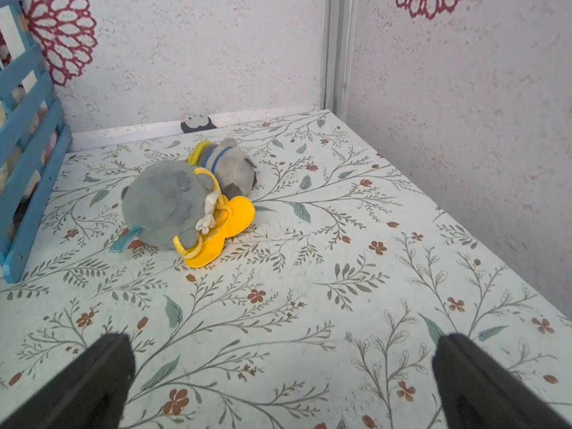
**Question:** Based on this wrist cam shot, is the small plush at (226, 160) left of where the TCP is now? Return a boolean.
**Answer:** true

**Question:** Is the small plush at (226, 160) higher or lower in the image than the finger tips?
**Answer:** higher

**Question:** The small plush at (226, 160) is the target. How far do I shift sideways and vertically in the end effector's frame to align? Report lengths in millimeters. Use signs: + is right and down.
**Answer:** -64, 70

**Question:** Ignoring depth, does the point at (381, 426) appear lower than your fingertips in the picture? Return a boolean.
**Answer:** true

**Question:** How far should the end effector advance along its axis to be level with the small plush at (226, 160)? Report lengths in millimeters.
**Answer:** 267

